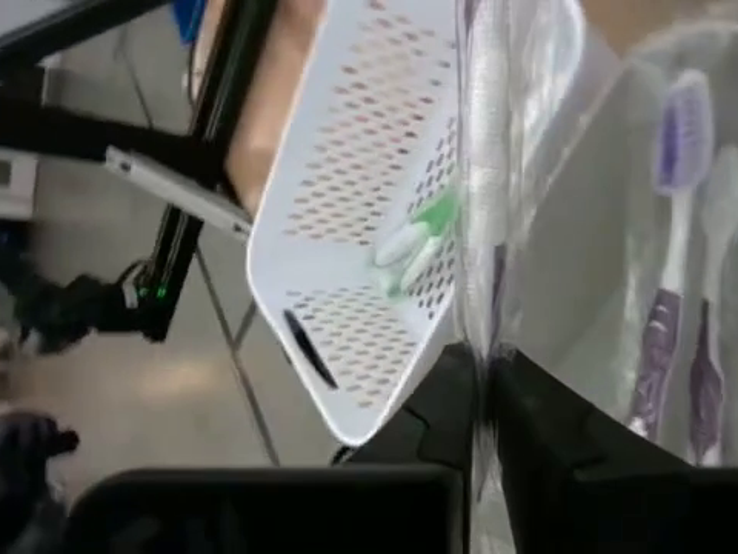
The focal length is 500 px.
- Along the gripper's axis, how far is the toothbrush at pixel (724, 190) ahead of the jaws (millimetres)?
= 91
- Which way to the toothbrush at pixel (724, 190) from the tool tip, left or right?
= right
